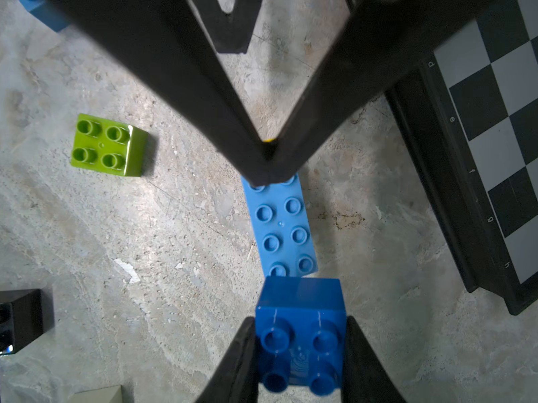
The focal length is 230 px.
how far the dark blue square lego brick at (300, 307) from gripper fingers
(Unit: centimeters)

2.5 cm

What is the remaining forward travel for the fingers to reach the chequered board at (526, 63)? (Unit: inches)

5.3 in

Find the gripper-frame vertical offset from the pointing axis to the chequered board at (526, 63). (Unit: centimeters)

Up 9.7 cm

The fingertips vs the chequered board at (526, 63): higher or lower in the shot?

Lower

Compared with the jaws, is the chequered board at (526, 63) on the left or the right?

Right

